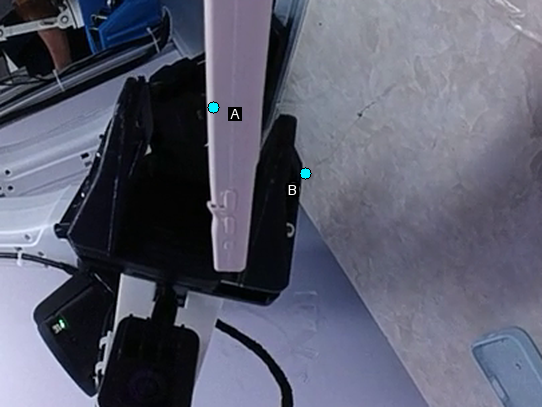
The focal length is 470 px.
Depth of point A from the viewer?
about 9.7 cm
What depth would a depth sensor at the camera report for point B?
about 56.0 cm
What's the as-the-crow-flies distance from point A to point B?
about 46.6 cm
